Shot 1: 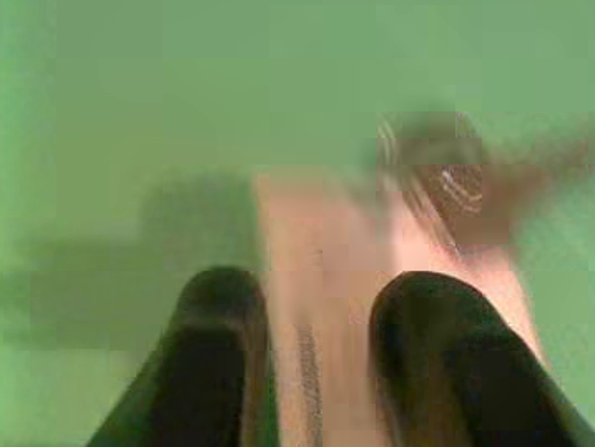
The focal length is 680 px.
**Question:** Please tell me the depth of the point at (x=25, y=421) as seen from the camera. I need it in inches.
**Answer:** 4.5

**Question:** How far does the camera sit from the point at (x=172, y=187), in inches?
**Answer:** 5.2

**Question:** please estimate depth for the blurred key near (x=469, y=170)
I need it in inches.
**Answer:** 5.2

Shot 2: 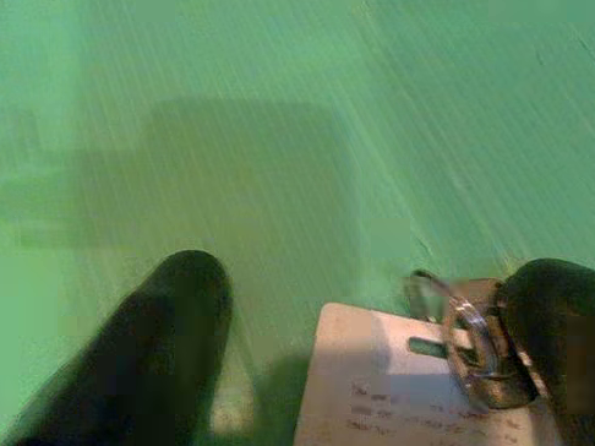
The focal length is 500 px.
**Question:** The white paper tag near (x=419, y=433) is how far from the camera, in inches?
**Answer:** 3.6

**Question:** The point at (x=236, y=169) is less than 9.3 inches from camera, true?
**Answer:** yes

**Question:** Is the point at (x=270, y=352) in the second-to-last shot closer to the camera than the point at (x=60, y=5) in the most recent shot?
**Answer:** yes

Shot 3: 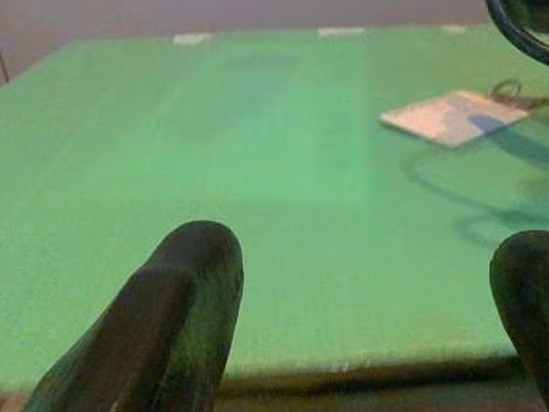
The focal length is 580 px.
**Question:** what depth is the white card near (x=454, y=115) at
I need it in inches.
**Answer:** 12.2

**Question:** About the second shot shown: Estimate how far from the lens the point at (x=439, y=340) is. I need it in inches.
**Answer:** 3.9

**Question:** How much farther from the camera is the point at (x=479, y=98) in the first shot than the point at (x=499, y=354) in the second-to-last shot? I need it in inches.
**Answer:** 1.7

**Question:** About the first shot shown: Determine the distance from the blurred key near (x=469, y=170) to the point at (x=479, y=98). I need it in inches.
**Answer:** 0.7

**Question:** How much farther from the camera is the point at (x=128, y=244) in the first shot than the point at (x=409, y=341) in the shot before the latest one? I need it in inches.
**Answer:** 1.1

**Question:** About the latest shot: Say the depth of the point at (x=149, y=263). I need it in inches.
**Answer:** 3.3

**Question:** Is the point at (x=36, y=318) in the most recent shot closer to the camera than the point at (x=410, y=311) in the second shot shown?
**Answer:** no

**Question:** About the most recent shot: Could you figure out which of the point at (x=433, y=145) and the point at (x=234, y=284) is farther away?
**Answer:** point at (x=433, y=145)

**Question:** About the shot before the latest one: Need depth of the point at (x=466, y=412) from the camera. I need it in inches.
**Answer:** 3.6

